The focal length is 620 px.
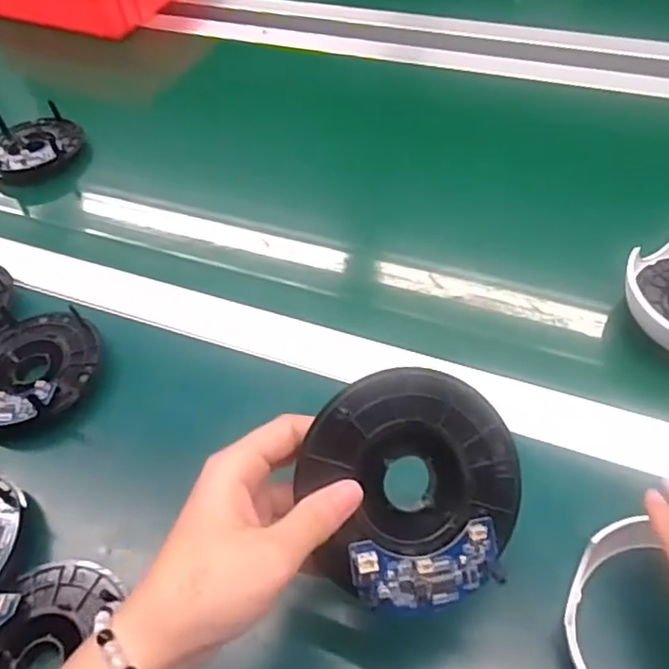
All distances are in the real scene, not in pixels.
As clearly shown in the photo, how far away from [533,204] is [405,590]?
3.586ft

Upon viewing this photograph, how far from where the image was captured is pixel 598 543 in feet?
1.148

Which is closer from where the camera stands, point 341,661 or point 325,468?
point 325,468

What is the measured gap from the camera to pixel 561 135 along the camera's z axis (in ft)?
3.691

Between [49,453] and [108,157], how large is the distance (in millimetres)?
726

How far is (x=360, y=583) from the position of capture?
0.276 metres

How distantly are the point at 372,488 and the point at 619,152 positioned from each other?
1023 mm

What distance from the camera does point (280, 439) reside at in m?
0.283

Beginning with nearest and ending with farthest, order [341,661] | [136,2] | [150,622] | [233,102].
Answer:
1. [150,622]
2. [341,661]
3. [136,2]
4. [233,102]

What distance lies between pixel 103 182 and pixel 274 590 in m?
0.966

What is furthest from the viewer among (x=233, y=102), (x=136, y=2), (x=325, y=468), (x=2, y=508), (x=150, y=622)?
(x=233, y=102)

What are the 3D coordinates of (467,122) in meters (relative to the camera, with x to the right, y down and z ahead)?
(0.271, -0.433, 1.211)

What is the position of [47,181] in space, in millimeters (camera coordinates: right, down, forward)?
(-298, -161, 645)

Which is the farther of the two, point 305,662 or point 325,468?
point 305,662

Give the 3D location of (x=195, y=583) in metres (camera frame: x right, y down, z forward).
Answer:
(-0.052, 0.093, 0.245)

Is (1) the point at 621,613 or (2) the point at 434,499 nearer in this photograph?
(2) the point at 434,499

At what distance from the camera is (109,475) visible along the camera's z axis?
450 mm

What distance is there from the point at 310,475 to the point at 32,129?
0.572 metres

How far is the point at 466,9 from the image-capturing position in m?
1.268

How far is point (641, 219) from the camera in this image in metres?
1.101

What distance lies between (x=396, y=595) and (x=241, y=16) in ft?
2.946

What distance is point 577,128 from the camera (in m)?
1.100

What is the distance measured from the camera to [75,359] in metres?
0.473
